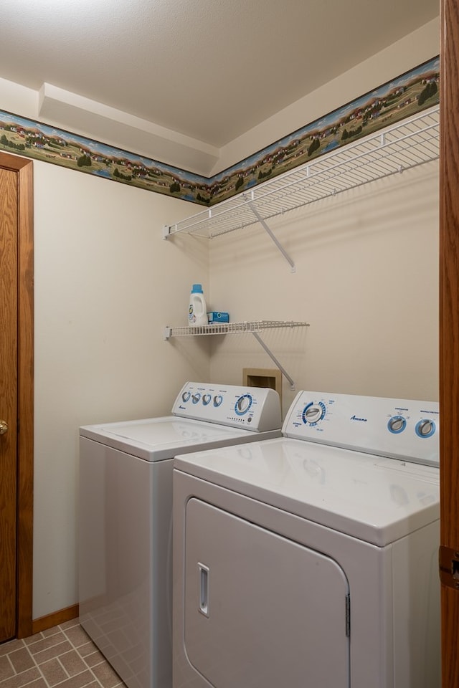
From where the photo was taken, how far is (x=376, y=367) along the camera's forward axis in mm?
1797

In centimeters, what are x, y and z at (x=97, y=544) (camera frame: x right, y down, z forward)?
(-58, 88, 186)

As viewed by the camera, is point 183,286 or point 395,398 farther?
point 183,286

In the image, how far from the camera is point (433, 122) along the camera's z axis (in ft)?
5.25

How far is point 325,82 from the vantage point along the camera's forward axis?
201cm

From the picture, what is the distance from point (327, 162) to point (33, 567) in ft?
7.71

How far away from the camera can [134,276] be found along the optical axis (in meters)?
2.39

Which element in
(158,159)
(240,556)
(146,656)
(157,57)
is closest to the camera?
(240,556)

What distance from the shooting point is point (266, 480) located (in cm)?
115

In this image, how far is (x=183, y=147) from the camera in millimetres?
2506

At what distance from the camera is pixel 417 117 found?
1359 millimetres

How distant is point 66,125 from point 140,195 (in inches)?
19.6

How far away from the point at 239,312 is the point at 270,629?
1720mm

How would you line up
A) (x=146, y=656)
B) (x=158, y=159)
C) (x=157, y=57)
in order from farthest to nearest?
(x=158, y=159) → (x=157, y=57) → (x=146, y=656)

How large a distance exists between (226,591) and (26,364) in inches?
54.7

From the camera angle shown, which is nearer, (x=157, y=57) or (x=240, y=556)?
(x=240, y=556)

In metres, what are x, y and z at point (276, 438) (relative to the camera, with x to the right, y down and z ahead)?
(0.21, 0.42, 1.87)

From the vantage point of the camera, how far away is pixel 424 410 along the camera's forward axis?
4.61 ft

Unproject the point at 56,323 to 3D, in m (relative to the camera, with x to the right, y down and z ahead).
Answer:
(-0.86, -0.10, 2.11)

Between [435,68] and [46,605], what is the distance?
2.87 m

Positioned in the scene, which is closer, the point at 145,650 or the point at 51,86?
the point at 145,650

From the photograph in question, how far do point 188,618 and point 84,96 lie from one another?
2.33 m

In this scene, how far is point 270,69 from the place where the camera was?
192 centimetres
